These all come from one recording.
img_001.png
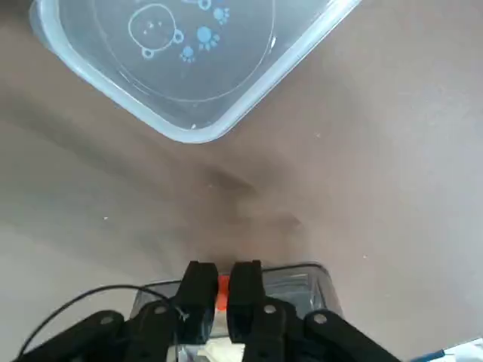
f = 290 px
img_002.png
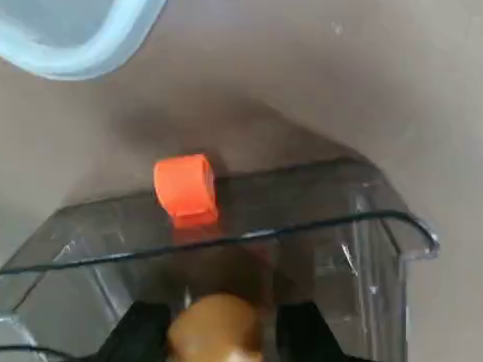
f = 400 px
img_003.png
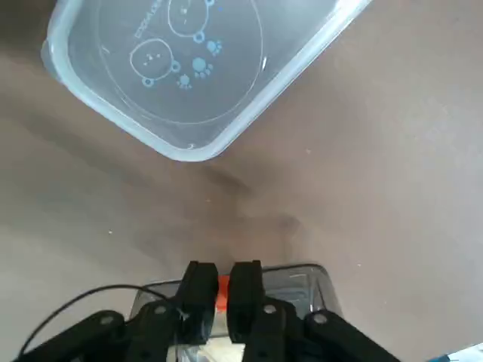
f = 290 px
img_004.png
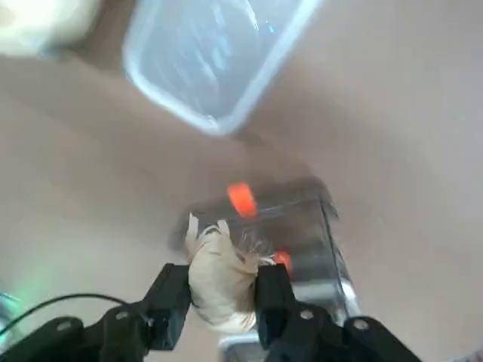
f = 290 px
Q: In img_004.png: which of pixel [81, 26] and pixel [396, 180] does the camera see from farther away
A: Pixel [396, 180] is the more distant one.
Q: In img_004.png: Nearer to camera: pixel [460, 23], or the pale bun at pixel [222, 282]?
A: The pale bun at pixel [222, 282] is nearer the lens.
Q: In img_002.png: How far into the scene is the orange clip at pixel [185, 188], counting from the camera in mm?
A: Depth: 114 millimetres.
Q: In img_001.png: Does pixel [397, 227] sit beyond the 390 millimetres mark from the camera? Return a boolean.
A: False
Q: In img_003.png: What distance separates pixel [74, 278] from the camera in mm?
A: About 273 millimetres from the camera.
